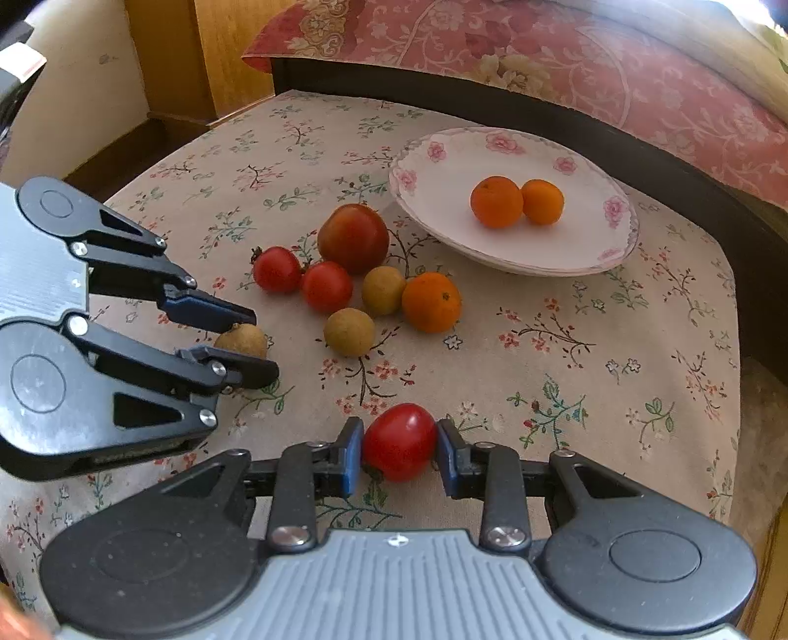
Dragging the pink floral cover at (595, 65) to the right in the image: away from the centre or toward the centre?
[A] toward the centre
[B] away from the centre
[B] away from the centre
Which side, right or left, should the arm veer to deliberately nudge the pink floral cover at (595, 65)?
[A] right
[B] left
[A] right
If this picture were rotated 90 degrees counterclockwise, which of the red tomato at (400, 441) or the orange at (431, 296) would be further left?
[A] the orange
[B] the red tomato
[A] the orange
